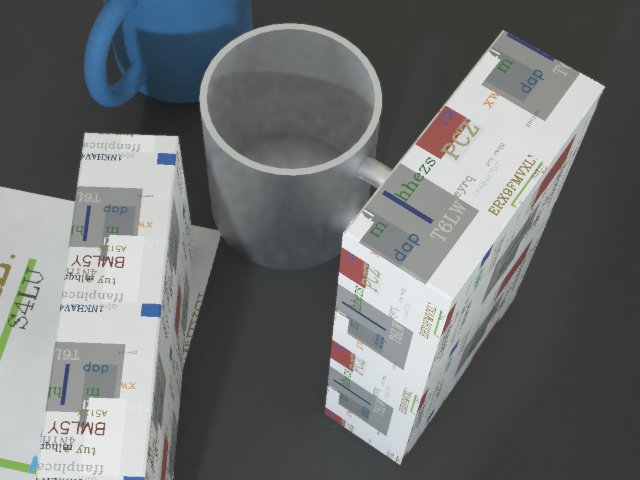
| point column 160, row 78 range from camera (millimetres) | 569 |
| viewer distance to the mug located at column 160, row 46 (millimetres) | 545 |
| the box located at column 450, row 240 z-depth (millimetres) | 359 |
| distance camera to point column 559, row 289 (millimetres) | 545 |
